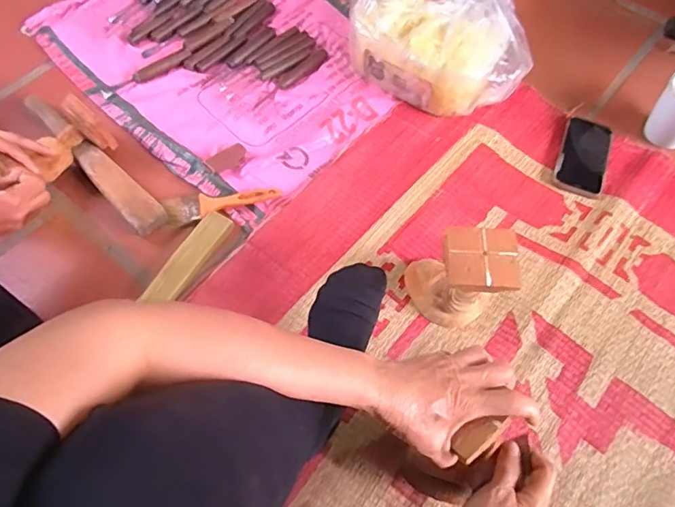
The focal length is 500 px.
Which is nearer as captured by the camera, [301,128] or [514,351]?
[514,351]

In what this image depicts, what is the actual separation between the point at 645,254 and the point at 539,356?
0.791 ft

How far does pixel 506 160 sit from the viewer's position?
2.651 ft

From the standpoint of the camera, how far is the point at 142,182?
0.747 metres

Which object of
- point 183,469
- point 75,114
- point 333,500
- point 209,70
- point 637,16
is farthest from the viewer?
point 637,16

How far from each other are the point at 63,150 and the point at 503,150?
673mm

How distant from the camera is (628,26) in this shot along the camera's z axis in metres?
0.970

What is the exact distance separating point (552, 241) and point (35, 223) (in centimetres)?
76.6

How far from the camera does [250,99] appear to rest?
0.849 metres

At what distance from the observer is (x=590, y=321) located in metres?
0.696

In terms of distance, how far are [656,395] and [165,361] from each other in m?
0.625

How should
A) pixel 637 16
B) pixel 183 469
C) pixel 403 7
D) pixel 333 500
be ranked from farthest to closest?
pixel 637 16 > pixel 403 7 > pixel 333 500 > pixel 183 469

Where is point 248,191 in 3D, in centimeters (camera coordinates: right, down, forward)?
(-13.3, -9.3, 75.0)

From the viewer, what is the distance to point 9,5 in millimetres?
1004

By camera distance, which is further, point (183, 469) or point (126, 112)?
point (126, 112)

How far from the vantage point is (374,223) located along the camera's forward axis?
74.6 centimetres

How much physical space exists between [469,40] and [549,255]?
1.137ft

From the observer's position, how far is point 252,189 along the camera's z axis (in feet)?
2.465

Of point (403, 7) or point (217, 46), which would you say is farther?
point (217, 46)

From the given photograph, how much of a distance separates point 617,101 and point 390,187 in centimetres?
44.4

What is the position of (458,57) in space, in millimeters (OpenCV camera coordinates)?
(187, -302, 782)

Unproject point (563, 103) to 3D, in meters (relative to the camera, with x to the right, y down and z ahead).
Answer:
(0.386, -0.256, 0.872)

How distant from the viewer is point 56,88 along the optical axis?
2.795 ft
